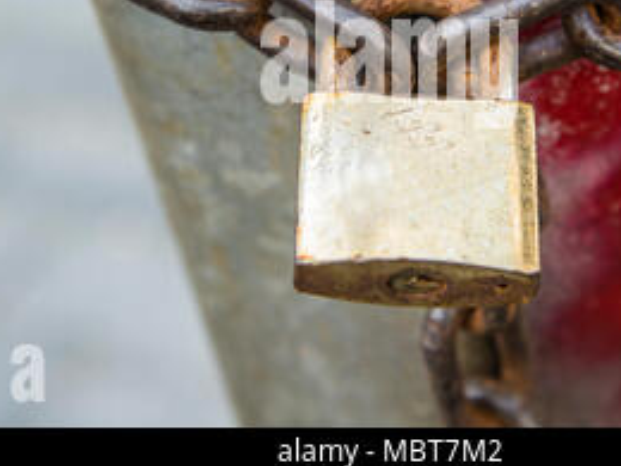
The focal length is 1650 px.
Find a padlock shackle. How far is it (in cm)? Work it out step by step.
Location: (421, 5)
Opposite edges: (352, 1), (502, 44)
Size in the image = √((502 − 352)² + (44 − 1)²) = 156 px
Actual size ≈ 3.3 cm
Depth = focal length × actual size / size in the image = 1650 × 3.3 / 156 = 34.9 cm
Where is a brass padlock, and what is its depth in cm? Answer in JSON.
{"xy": [416, 185], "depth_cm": 33.5}
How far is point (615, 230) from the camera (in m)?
0.41
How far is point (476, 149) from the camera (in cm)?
33.8
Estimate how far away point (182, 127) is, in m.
0.41
